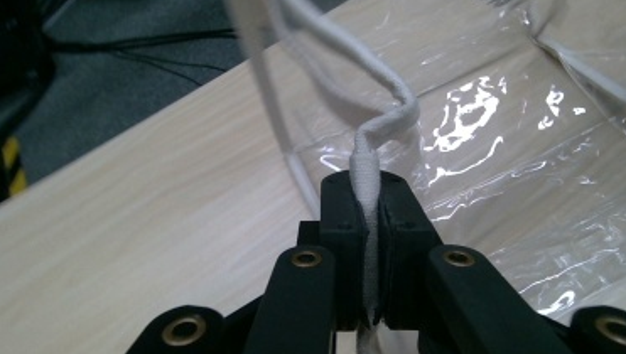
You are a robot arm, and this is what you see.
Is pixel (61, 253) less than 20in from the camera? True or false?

True

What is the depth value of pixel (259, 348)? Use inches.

2.0in

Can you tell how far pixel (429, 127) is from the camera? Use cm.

30.1cm

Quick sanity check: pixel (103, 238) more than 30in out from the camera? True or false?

False

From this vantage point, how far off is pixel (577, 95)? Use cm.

28.7cm

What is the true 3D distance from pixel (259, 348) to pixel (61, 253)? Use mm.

335mm

